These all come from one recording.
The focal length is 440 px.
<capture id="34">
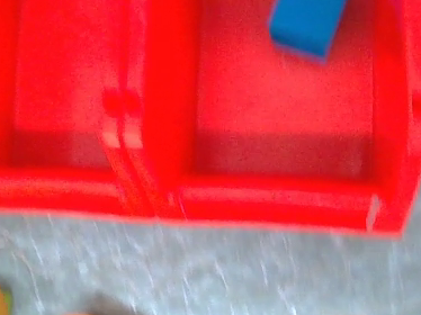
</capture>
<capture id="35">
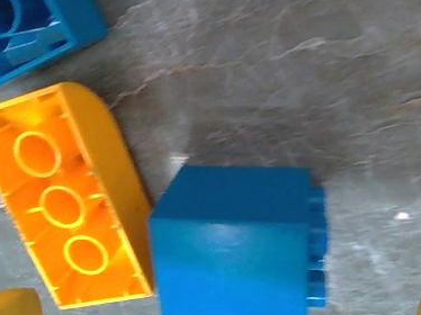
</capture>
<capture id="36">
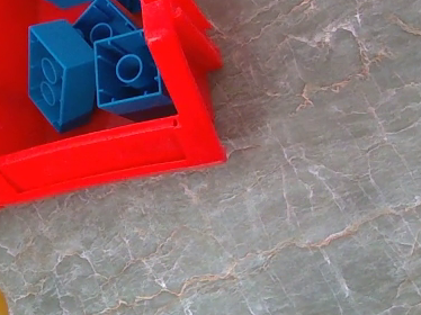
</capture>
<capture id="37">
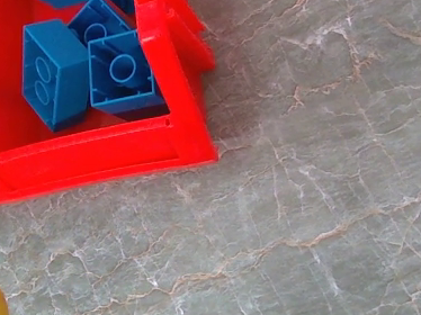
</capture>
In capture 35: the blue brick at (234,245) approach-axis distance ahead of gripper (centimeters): 1.5
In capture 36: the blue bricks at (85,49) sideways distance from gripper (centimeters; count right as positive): -6.9
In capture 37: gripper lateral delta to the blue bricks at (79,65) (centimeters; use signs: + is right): -7.1
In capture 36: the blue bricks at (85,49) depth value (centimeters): 21.2
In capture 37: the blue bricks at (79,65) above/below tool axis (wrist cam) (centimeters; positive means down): -1.6
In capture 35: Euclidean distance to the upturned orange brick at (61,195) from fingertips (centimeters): 6.0
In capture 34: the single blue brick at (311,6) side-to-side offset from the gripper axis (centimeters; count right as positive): 4.0
